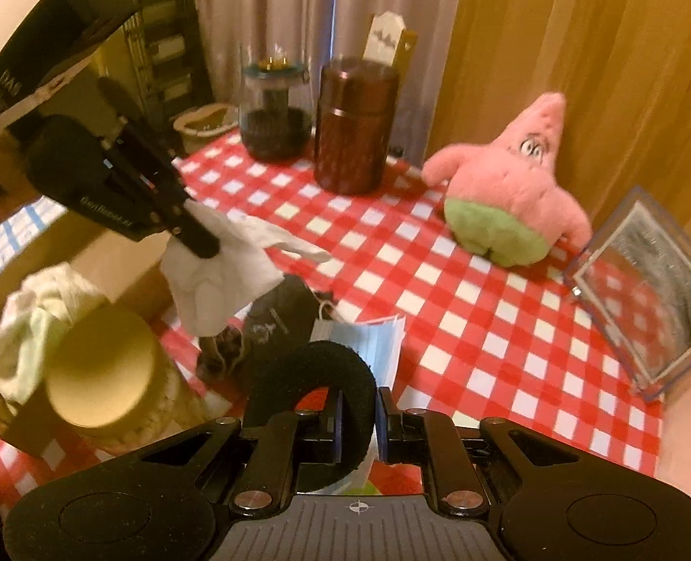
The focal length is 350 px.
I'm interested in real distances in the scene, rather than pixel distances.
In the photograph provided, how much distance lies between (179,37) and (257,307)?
219.8 centimetres

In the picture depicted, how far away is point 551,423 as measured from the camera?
1.009ft

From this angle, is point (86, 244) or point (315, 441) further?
point (86, 244)

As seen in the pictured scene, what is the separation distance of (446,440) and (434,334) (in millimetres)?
311

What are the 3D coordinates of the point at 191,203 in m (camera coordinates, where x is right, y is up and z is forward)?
(-0.101, 0.052, 0.218)

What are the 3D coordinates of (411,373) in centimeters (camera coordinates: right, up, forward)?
(6.5, -9.1, 34.5)

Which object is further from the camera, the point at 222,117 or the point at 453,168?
the point at 222,117

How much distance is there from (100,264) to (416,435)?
479mm

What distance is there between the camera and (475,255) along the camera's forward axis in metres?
0.461

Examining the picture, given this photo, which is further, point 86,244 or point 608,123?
point 86,244

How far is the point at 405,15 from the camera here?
108.8cm

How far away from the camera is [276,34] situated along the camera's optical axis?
1.444 metres

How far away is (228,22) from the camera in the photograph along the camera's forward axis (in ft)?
5.007

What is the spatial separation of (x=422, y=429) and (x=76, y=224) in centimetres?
53.0

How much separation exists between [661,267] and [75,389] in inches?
22.53

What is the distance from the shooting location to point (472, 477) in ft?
0.194

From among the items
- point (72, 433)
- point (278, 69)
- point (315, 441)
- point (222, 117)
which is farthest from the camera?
point (222, 117)

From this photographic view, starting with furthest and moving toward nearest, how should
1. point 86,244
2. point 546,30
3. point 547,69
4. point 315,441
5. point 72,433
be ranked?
point 86,244 → point 547,69 → point 546,30 → point 72,433 → point 315,441

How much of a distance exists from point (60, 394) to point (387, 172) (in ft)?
1.784

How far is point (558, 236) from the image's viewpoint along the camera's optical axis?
1.318 feet

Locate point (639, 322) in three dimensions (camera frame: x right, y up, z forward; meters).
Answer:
(0.363, -0.044, 0.336)

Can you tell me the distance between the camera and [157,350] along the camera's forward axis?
20.8cm

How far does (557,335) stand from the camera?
384 millimetres
